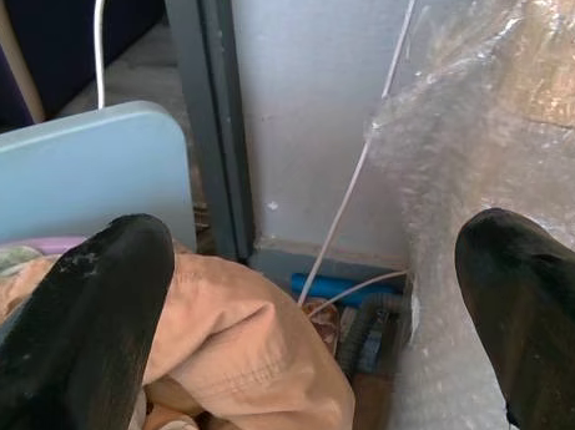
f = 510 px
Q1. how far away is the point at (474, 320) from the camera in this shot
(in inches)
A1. 4

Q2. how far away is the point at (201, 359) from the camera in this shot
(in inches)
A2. 10

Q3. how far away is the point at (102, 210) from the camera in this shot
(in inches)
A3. 17

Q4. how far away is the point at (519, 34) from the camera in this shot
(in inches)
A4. 6

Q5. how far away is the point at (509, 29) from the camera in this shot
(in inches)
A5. 6

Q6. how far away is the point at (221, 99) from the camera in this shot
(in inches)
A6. 32

